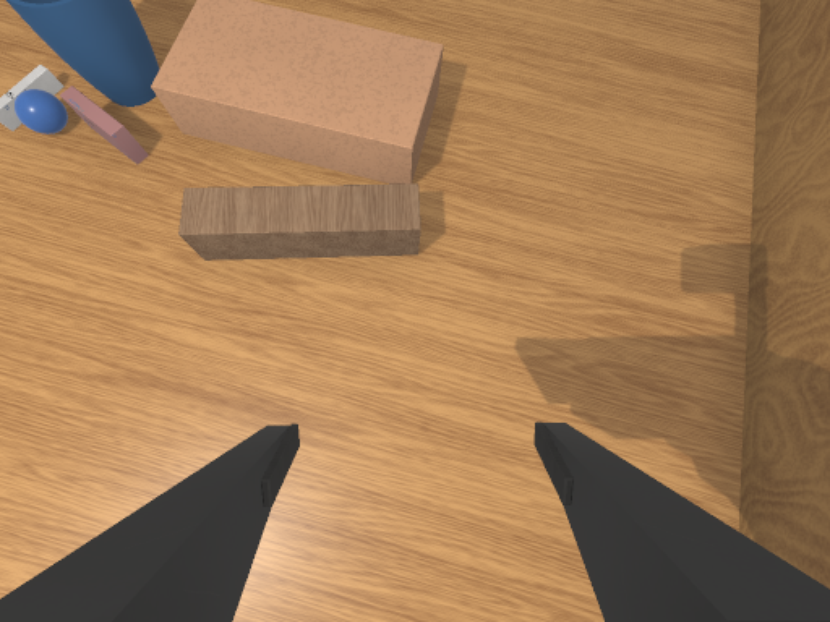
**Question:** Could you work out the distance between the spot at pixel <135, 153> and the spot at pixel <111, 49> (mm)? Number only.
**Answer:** 87

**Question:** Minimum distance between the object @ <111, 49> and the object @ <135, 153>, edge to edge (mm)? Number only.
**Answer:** 13

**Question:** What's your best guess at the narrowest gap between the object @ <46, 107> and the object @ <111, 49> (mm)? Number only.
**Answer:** 32

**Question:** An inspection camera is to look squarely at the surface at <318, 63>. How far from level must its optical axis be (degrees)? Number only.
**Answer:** 90

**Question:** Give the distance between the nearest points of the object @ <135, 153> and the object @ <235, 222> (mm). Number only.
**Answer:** 96

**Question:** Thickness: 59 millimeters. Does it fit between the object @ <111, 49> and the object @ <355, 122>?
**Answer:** No

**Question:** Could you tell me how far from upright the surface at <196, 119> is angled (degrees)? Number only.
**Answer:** 0

